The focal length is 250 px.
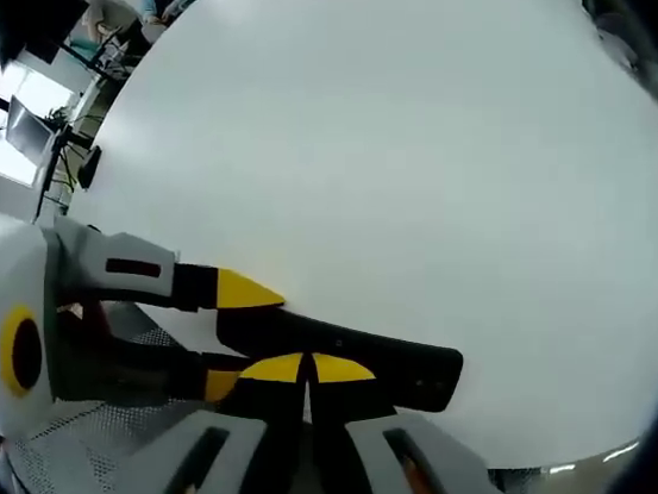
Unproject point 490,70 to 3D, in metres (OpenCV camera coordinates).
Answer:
(0.139, -0.143, 0.137)

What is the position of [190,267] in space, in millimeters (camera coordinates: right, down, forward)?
(-63, 10, 103)

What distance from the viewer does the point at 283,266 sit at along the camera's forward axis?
0.530 feet

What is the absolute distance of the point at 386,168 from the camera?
15.3cm

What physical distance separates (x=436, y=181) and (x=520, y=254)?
6.9 cm

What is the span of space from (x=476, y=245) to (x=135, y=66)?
2.394m

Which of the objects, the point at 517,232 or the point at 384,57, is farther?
the point at 384,57

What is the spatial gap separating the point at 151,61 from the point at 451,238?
28.96 inches

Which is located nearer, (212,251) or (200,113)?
(212,251)

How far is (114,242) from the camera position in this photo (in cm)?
7.7

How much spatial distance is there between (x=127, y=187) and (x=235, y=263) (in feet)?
0.781

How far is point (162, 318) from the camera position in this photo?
0.183 m

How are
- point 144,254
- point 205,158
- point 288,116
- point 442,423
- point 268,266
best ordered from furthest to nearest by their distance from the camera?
point 205,158, point 288,116, point 268,266, point 442,423, point 144,254

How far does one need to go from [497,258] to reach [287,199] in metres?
0.142

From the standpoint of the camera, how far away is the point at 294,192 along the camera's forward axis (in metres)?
0.170

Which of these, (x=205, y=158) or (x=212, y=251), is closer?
(x=212, y=251)

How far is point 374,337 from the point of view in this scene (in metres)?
0.122

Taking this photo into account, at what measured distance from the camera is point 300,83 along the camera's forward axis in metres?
0.190

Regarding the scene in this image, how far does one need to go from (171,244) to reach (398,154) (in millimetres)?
204

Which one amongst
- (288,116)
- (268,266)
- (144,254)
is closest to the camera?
(144,254)

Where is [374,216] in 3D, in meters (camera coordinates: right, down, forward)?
(0.027, -0.019, 0.150)

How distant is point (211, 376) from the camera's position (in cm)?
10.3

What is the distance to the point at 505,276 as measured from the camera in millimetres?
119
